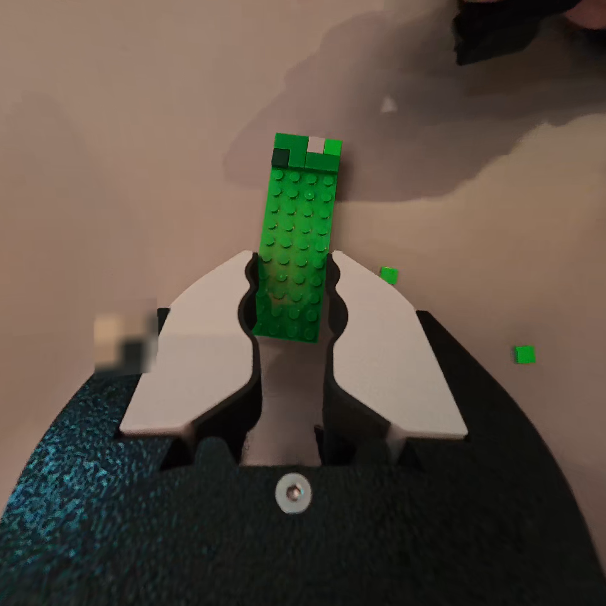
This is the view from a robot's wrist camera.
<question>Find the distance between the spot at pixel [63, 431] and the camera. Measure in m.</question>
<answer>It's 0.062 meters away.</answer>
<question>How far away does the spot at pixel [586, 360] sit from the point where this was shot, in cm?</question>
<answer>I'd say 16.3 centimeters.</answer>
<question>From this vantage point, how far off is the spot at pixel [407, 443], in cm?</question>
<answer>Maybe 6.6 centimeters.</answer>
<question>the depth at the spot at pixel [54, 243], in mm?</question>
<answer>Depth: 162 millimeters.</answer>
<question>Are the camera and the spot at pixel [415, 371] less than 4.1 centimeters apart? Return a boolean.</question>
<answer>False</answer>
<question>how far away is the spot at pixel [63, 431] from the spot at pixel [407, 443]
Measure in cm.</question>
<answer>Around 6.9 centimeters.</answer>
